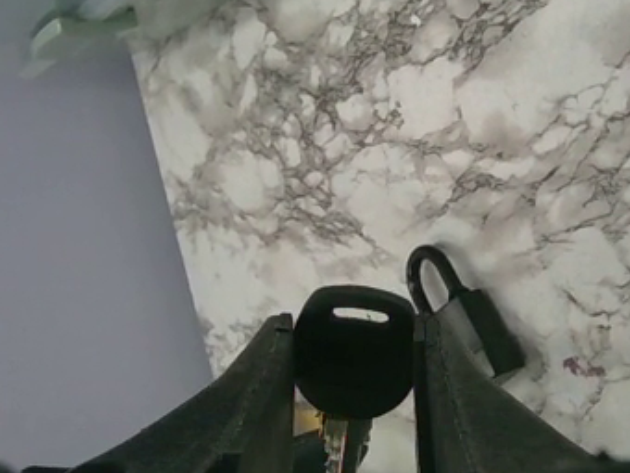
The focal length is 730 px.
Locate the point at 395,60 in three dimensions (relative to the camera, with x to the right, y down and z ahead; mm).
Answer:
(46, -99, 408)

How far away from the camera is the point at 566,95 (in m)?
0.310

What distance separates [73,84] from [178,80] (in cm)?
18.3

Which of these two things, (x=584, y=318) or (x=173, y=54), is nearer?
(x=584, y=318)

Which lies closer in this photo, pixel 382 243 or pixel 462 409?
pixel 462 409

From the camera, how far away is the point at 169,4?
0.514m

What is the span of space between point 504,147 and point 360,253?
0.160m

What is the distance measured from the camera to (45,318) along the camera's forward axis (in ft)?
2.544

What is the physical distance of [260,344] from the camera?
0.413 ft

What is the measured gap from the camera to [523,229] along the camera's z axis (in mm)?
350

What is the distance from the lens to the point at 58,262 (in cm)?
78.8

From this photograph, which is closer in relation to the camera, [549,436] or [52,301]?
[549,436]

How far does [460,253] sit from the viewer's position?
39.6cm

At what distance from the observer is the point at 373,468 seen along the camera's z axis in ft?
1.759

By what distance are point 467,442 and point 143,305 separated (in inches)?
30.43

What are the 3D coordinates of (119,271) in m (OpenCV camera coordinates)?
(-0.209, 0.038, 0.816)

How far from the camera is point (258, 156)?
1.913 ft

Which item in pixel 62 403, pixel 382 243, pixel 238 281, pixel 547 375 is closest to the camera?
pixel 547 375

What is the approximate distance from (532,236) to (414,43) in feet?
0.410

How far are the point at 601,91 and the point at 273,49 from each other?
284 mm

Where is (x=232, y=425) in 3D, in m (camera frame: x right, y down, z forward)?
(-0.010, 0.023, 0.090)

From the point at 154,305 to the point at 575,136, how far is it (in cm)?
60.7

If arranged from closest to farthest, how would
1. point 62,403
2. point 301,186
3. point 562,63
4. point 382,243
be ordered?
point 562,63 → point 382,243 → point 301,186 → point 62,403
